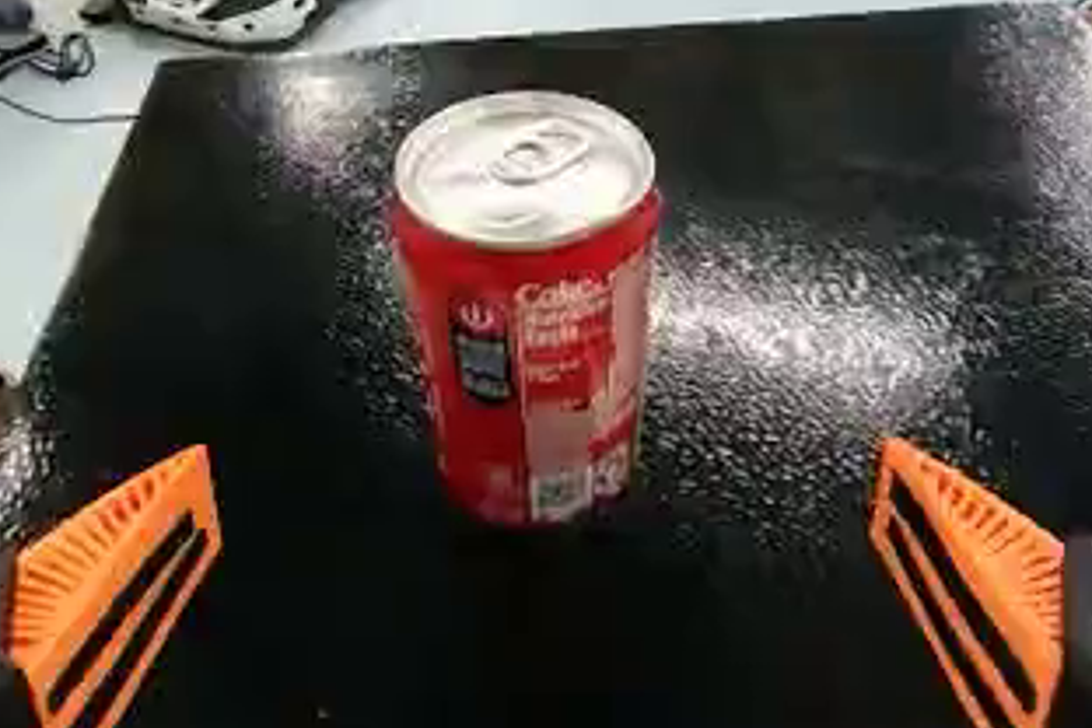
Prompt: What gripper opening do I need for the can?
Response: Approximately 5.4 centimeters

Prompt: I want to know how far the can is from the camera.
Response: Approximately 17.4 centimeters

Prompt: how far is it the fridge to the can
Response: Approximately 19.1 centimeters

Prompt: Whats the length of the can
Response: Approximately 11.3 centimeters

